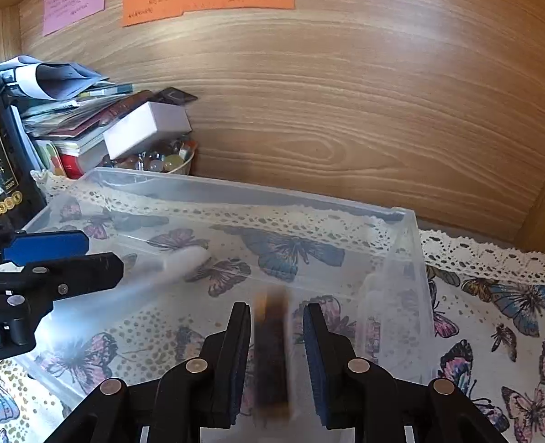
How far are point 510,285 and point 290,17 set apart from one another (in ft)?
1.078

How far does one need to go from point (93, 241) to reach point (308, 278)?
0.208 meters

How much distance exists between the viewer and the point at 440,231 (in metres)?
0.225

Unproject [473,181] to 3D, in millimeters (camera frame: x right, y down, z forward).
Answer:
(224, -49, 255)

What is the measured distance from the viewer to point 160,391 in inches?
2.37

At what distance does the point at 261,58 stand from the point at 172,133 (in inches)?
4.73

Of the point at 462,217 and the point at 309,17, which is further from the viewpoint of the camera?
the point at 462,217

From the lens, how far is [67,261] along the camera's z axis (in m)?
0.101

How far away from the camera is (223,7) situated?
22.1cm

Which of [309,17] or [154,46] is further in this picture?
[154,46]

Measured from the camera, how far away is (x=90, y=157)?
0.846 ft

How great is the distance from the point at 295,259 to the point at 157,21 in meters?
0.299

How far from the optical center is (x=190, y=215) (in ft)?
0.876

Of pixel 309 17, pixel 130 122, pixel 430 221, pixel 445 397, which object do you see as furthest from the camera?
pixel 430 221

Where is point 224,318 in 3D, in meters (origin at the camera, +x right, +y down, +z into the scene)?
(-0.033, 0.066, 0.183)

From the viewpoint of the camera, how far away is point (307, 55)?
0.238 metres

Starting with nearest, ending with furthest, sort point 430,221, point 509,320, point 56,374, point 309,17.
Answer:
point 56,374 < point 509,320 < point 309,17 < point 430,221

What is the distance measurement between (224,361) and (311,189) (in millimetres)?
266

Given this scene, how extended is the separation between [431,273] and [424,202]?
0.109m

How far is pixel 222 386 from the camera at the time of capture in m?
0.067

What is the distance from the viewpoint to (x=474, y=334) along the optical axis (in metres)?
0.164

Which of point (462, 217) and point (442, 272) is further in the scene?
point (462, 217)

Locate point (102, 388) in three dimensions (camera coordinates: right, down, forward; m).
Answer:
(-0.049, 0.046, 0.058)
